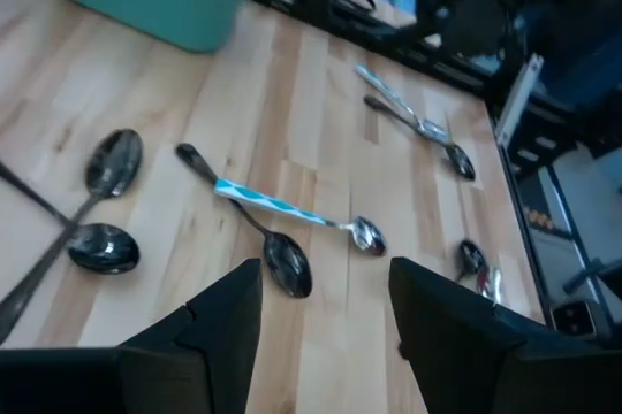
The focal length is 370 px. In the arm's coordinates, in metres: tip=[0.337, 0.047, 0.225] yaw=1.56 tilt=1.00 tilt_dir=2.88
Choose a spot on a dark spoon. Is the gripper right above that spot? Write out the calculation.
Dark spoon: at (103, 247)
Spot straight below the gripper: (201, 392)
Offset right in the image ~ -0.094 m
Offset up in the image ~ 0.093 m
Image right, in the arm's axes = (cos(yaw), sin(yaw)) = (cos(1.56), sin(1.56)) = (0.011, 1.000)
Image up, in the arm's axes = (-sin(yaw), cos(yaw)) = (-1.000, 0.011)
Move = offset right * image right + offset up * image up = -0.094 * (0.011, 1.000) + 0.093 * (-1.000, 0.011) = (-0.094, -0.093) m
Goal = tip + move = (0.337, 0.047) + (-0.094, -0.093) = (0.243, -0.046) m
Length of the move = sqrt((-0.094)**2 + (-0.093)**2) = 0.132 m
Lined up (within 0.02 m)? 0.132 >= 0.02, so no
